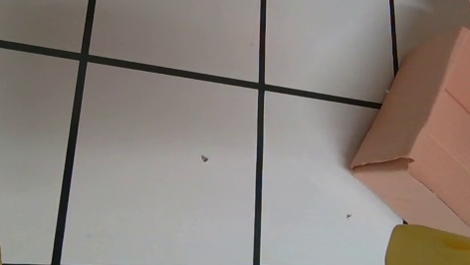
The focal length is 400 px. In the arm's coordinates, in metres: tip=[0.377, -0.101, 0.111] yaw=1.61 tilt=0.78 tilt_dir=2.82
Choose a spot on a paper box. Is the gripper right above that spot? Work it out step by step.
Paper box: pixel (431, 156)
Spot straight below the gripper: (120, 223)
Offset right in the picture ≈ 0.198 m
Offset up in the picture ≈ 0.038 m
Picture right, in the arm's axes = (cos(yaw), sin(yaw)) = (cos(1.61), sin(1.61)) = (-0.039, 0.999)
Picture up, in the arm's axes = (-sin(yaw), cos(yaw)) = (-0.999, -0.039)
Move = offset right × picture right + offset up × picture up = 0.198 × (-0.039, 0.999) + 0.038 × (-0.999, -0.039) = (-0.046, 0.196) m
Goal = tip + move = (0.377, -0.101) + (-0.046, 0.196) = (0.331, 0.095) m
Distance to move = √((-0.046)² + 0.196²) = 0.201 m
Lined up (within 0.02 m)? 0.201 ≥ 0.02, so no
